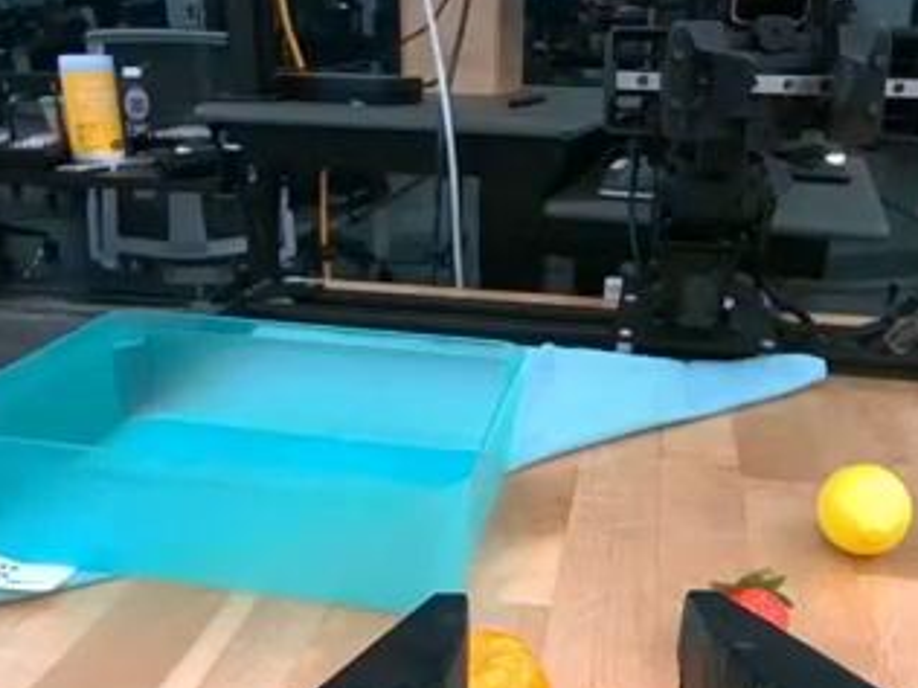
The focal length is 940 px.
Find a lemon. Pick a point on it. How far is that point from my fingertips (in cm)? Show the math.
Where the fingertips would meet: at (580, 635), depth ≈ 11.0 cm
Lemon: at (864, 509), depth ≈ 44.4 cm
Ahead = object depth - fingertip depth = 44.4 - 11.0 = 33.4 cm
Right of the fingertips ≈ 16.5 cm
Down from the fingertips ≈ -0.1 cm
Total distance = √(ahead² + right² + down²) = √(33.4² + 16.5² + (-0.1)²) = 37.3 cm
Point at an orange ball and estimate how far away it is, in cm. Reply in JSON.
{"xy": [506, 683], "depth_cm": 30.6}
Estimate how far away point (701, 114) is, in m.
0.523
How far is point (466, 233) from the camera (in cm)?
106.7
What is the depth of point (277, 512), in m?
0.388
